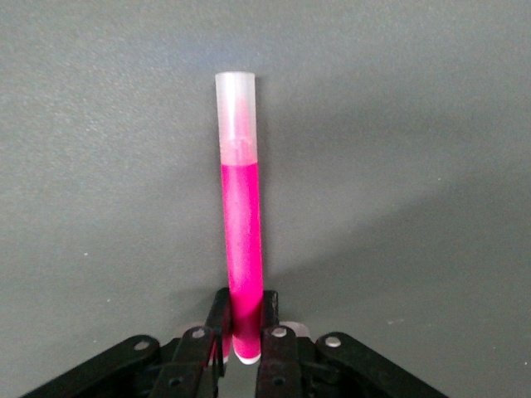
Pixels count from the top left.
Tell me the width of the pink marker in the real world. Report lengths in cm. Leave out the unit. 1.6
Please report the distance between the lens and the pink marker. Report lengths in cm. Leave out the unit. 13.6
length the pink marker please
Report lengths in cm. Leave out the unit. 12.9
